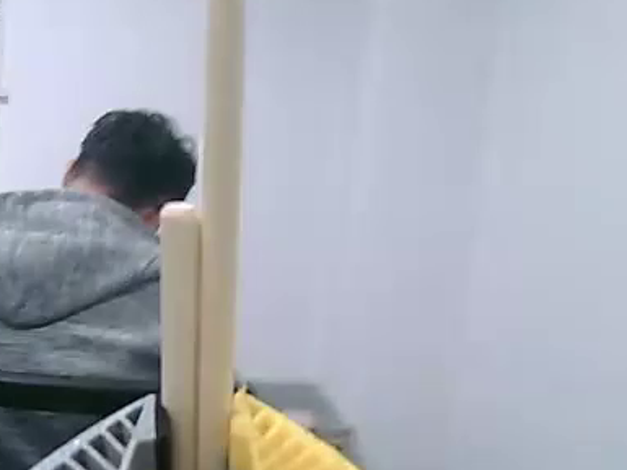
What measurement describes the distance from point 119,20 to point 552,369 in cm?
142.9

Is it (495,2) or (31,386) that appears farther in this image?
(495,2)

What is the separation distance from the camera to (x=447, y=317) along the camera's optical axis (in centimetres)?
157.8

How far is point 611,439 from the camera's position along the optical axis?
3.772 ft

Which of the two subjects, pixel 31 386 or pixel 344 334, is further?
pixel 344 334

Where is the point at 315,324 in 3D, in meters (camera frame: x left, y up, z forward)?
(-0.004, -0.212, 1.757)

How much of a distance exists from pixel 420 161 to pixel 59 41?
3.461ft

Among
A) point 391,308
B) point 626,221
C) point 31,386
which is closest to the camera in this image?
point 31,386

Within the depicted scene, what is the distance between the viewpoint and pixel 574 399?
123.0cm

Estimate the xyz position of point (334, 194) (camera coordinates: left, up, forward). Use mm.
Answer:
(-49, 96, 1776)

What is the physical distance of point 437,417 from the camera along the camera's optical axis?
1.578m

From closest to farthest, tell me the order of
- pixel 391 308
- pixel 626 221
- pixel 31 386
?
pixel 31 386 → pixel 626 221 → pixel 391 308

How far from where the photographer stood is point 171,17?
6.615 feet

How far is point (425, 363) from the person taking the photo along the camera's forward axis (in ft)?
5.256

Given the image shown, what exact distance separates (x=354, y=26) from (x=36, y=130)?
886 millimetres

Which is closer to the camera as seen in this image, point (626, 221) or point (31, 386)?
point (31, 386)

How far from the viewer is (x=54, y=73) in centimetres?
198.8

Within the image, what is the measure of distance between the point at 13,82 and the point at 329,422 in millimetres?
1241

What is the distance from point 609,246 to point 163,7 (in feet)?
4.430

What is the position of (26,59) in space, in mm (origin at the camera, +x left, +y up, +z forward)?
(783, 484, 1982)

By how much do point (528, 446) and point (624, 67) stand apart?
0.637 meters

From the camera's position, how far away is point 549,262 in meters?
1.312

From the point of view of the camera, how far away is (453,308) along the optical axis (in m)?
1.571
